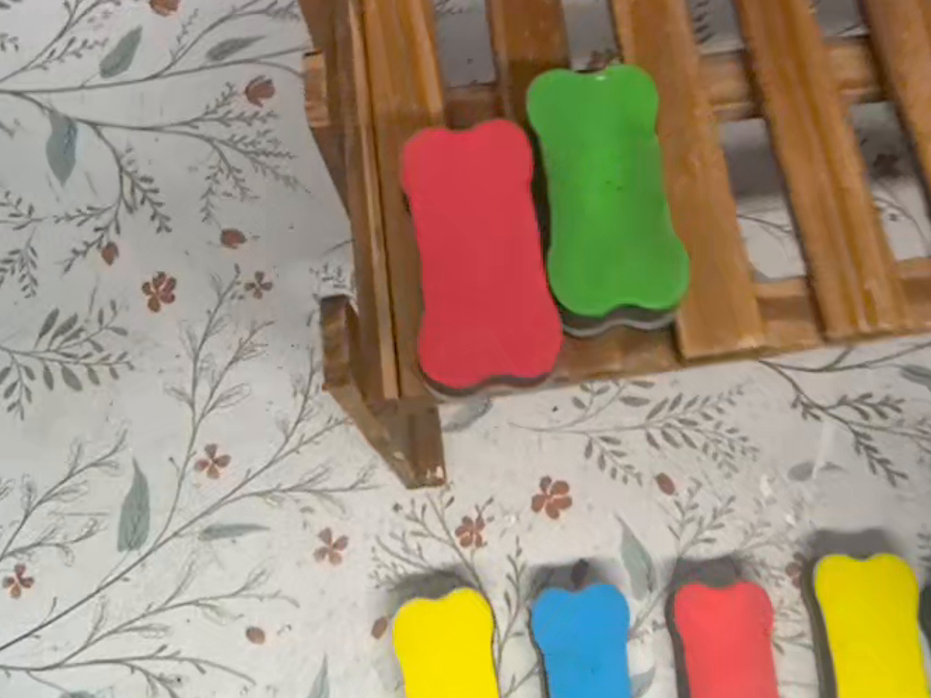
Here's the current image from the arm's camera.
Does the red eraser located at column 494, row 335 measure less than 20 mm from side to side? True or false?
False
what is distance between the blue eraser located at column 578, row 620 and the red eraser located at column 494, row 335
Just about 6.5 in.
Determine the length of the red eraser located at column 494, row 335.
Maybe 2.6 in.
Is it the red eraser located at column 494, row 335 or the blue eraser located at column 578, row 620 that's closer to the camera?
It looks like the red eraser is nearer.
